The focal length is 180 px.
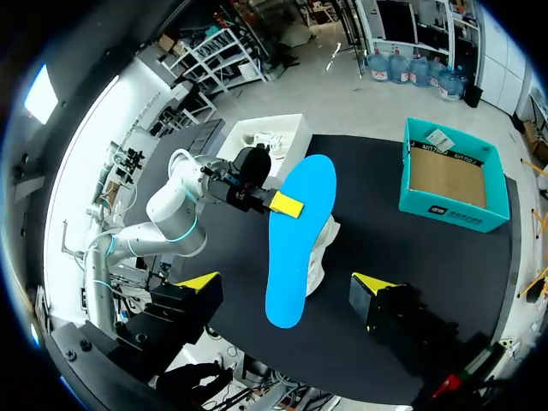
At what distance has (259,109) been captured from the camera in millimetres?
2431

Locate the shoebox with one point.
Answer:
(454, 175)

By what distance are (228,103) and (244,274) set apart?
3530 mm

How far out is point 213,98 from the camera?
3565mm

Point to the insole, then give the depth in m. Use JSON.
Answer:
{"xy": [294, 236], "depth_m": 0.237}

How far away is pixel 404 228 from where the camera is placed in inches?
19.32

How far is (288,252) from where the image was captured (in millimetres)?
237

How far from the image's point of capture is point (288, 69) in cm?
267.7

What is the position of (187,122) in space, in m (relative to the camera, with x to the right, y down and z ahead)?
(-2.386, -2.121, 3.441)

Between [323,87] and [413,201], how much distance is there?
236.0cm

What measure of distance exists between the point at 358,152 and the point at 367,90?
184.5 cm

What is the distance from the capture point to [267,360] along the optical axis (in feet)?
1.63

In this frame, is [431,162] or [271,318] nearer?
[271,318]

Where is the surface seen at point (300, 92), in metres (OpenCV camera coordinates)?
(0.205, -1.731, 2.209)

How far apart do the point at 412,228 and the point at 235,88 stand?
4.18 metres

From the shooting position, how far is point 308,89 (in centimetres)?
216.2

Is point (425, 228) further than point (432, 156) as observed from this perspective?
No

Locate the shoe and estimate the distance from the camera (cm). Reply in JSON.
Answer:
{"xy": [316, 272], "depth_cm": 50.6}

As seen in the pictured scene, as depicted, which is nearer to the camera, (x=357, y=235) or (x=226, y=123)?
(x=357, y=235)

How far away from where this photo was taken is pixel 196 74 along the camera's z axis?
3228mm
